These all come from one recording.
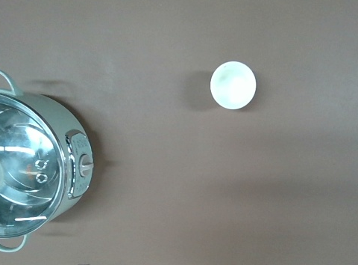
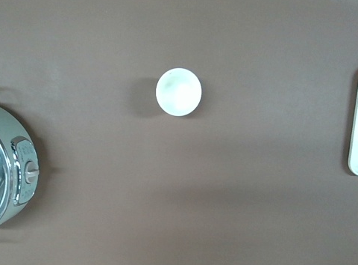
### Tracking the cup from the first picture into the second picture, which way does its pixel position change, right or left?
left

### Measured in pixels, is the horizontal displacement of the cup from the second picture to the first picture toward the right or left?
right

